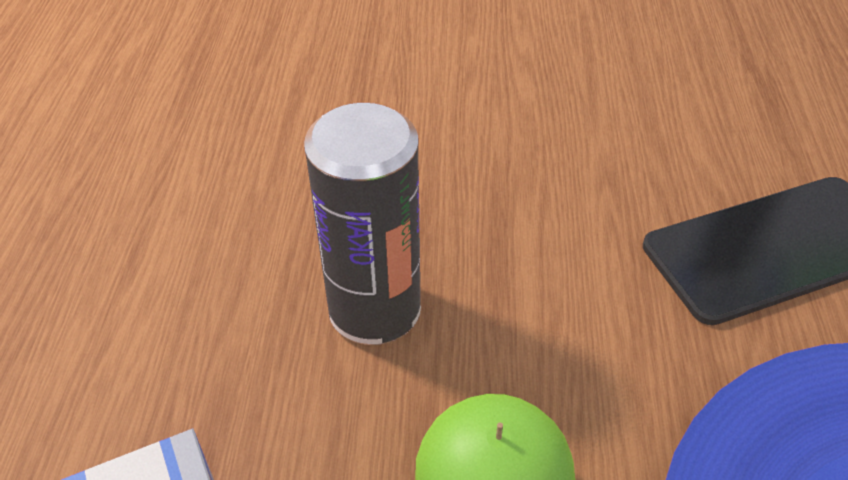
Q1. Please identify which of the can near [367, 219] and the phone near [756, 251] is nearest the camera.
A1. The can is nearer.

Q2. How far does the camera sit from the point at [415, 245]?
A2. That's 17.1 inches.

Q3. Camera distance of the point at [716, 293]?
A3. 19.2 inches from the camera.

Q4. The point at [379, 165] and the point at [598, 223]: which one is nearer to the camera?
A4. The point at [379, 165].

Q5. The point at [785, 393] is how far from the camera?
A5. Roughly 17.2 inches from the viewpoint.

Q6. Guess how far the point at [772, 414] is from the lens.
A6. Maybe 16.9 inches.

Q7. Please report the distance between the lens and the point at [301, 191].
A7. Looks like 22.0 inches.

